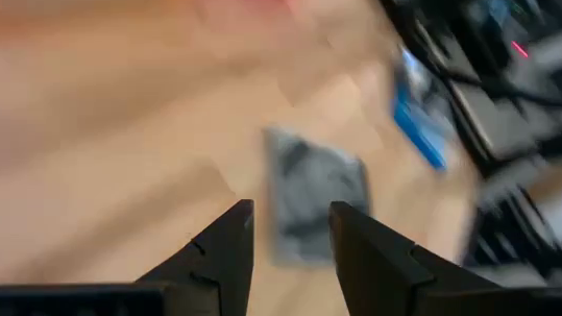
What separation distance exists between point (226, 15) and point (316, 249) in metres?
0.264

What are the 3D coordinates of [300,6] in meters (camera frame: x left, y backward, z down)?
(-0.027, -0.465, -0.208)

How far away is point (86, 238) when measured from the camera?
0.675ft

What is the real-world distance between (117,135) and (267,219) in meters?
0.153

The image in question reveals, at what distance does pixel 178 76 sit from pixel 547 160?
2.316ft

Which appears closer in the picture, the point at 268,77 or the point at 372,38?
the point at 268,77

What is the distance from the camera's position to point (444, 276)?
62 millimetres

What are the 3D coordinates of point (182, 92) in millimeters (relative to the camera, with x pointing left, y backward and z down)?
(85, -287, -57)

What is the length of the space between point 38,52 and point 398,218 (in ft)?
1.555

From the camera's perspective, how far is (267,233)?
1.035 feet

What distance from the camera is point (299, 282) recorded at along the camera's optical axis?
1.074ft

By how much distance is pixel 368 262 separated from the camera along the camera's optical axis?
7.8 cm

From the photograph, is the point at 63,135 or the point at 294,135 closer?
the point at 63,135

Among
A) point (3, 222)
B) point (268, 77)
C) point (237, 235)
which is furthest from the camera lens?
point (268, 77)

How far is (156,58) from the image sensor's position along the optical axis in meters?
0.276

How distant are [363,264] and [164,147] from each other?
0.706 feet

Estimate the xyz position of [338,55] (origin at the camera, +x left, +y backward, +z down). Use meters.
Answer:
(-0.085, -0.507, -0.152)

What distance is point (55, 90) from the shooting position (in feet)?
0.701

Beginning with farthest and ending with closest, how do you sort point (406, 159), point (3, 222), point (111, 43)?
point (406, 159)
point (111, 43)
point (3, 222)

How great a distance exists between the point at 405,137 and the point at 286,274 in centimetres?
39.0

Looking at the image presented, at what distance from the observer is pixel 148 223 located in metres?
0.237

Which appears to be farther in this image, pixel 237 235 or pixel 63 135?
pixel 63 135

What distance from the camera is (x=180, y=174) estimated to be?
0.266 metres
